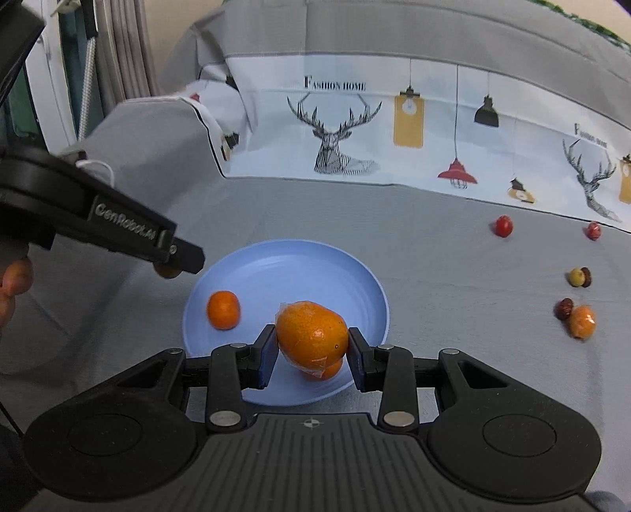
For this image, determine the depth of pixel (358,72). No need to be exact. 19 inches.
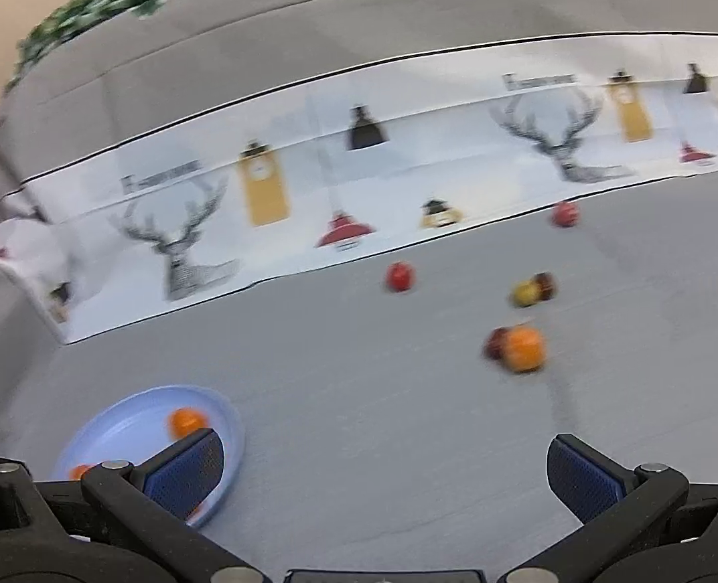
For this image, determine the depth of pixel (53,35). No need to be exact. 27 inches.
